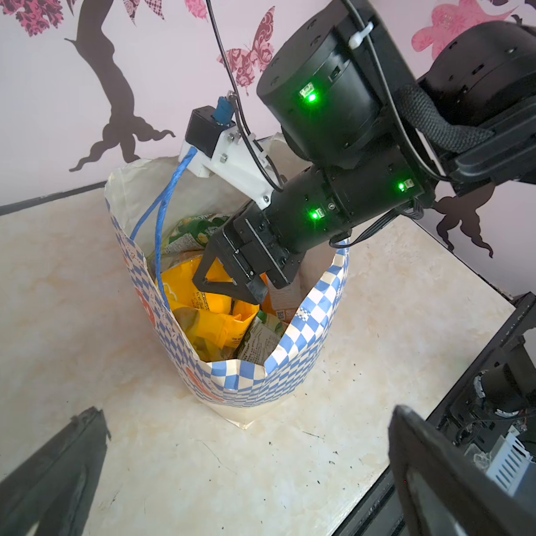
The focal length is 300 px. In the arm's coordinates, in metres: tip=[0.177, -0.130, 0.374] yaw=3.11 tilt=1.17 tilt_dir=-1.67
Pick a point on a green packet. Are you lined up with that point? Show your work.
Green packet: pixel (264, 333)
Where the gripper would land if lowered straight down: (202, 501)
Error right in the picture ~ 0.047 m
Error up in the picture ~ 0.119 m
Picture right, in the arm's axes = (cos(yaw), sin(yaw)) = (cos(3.11), sin(3.11)) = (-1.000, 0.032)
Picture up, in the arm's axes = (-sin(yaw), cos(yaw)) = (-0.032, -1.000)
Move = error right * picture right + error up * picture up = 0.047 * (-1.000, 0.032) + 0.119 * (-0.032, -1.000) = (-0.051, -0.117) m
New position = tip + move = (0.177, -0.130) + (-0.051, -0.117) = (0.126, -0.247) m
Length of the move = sqrt((-0.051)**2 + (-0.117)**2) = 0.128 m
Lined up (within 0.02 m)? 0.128 >= 0.02, so no
